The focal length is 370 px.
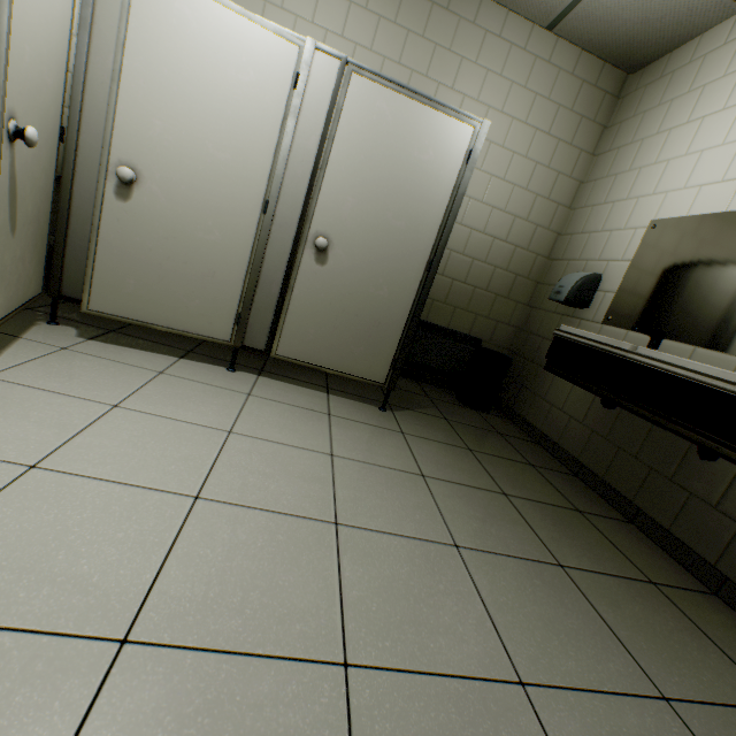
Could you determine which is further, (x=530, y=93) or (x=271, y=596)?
(x=530, y=93)

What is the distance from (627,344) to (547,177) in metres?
2.35

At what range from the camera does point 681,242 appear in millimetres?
2430

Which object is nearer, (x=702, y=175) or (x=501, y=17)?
(x=702, y=175)

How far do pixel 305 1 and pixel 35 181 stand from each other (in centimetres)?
257

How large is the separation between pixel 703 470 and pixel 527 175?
9.33 ft

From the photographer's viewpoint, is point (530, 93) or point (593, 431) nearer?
point (593, 431)

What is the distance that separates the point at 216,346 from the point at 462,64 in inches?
125

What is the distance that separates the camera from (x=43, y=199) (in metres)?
1.88

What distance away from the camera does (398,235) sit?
92.9 inches

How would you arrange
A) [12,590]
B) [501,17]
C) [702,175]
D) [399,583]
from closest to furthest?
[12,590], [399,583], [702,175], [501,17]

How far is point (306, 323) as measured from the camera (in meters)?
2.45

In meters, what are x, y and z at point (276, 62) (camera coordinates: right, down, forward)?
(-0.50, -1.66, 2.00)

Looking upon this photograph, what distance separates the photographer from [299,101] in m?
2.08

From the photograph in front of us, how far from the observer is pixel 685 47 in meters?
2.83

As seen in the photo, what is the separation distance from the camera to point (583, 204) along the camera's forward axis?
349 centimetres

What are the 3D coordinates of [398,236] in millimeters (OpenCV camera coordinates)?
(196, -845, 2361)

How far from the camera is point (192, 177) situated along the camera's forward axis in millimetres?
2062

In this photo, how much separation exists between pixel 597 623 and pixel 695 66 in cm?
377

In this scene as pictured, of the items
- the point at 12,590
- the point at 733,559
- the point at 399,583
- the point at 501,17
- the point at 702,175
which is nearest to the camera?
the point at 12,590

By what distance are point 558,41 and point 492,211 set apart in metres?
1.45

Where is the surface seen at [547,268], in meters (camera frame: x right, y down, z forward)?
(1.83, -1.01, 3.75)

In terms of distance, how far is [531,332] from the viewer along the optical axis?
3.71m
